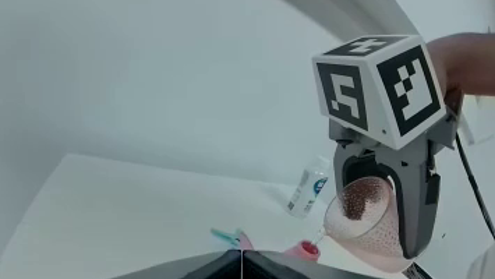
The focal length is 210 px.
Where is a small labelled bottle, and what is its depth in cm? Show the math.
Pixel: (315, 175)
Edge pixels: (295, 215), (324, 157)
Size in pixels = √((324 - 295)² + (215 - 157)²) = 65 px
Physical size ≈ 17.7 cm
Depth = focal length × physical size / size in pixels = 210 × 17.7 / 65 = 57.2 cm
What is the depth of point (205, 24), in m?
0.492
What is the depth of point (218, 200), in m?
0.513
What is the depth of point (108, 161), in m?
0.484
